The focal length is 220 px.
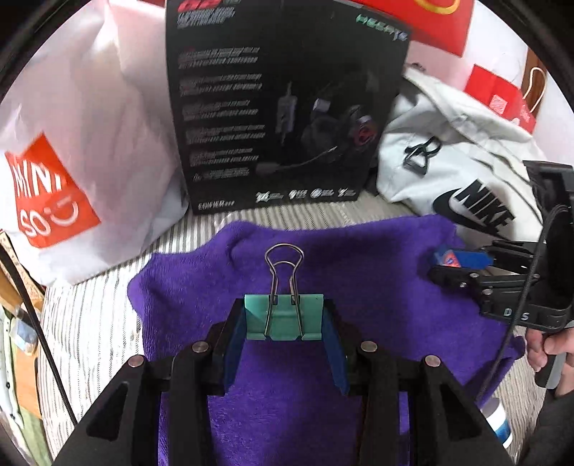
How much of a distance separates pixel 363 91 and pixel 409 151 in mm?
103

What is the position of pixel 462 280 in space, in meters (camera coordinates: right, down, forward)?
(0.142, 0.025, 0.132)

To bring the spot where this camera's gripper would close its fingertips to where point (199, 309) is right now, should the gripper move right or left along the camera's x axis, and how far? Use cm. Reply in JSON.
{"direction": "left", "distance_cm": 6.6}

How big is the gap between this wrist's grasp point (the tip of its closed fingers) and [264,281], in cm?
5.3

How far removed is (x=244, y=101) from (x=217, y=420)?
0.24 metres

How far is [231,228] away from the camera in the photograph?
0.586 feet

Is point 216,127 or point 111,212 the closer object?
point 111,212

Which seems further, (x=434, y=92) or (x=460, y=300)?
(x=460, y=300)

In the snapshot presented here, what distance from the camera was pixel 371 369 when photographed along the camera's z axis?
60mm

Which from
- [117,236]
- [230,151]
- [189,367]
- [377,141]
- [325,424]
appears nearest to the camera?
[189,367]

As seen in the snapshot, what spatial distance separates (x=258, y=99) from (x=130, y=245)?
0.567 feet

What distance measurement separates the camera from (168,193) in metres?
0.20

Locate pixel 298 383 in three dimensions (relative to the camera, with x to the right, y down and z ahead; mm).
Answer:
(11, 100, 142)

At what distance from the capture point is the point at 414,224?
213 millimetres

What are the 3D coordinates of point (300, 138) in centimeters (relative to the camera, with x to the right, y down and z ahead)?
(1.6, -10.4, 18.8)

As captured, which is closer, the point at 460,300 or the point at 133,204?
the point at 133,204

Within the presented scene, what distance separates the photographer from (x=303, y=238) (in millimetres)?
184

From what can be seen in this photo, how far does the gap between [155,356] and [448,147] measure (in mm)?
361

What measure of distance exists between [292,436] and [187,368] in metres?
0.12

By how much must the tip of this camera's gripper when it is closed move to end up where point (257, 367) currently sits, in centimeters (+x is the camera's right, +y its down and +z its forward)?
(-1.9, 5.4, 1.6)

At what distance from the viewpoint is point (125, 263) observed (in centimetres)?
19.1

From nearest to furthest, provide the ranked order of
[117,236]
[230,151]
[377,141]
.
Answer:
[117,236], [230,151], [377,141]

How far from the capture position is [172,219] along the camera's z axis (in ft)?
0.70

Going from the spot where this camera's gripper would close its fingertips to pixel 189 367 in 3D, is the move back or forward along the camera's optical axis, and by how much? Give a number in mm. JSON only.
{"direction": "back", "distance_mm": 70}

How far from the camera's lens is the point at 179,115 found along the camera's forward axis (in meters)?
0.14

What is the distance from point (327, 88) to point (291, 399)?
0.822 feet

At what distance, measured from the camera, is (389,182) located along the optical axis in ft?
0.85
